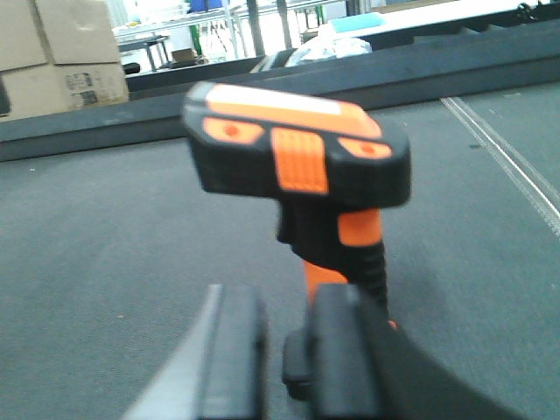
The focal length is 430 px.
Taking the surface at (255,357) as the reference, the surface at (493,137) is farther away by 44.2cm.
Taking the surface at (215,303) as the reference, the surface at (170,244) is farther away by 37.0cm.
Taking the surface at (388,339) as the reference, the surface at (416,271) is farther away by 26.7cm.
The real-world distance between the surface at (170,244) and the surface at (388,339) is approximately 40.6cm.
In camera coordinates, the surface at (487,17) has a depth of 165.3cm.
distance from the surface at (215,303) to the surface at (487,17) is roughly 188.7cm
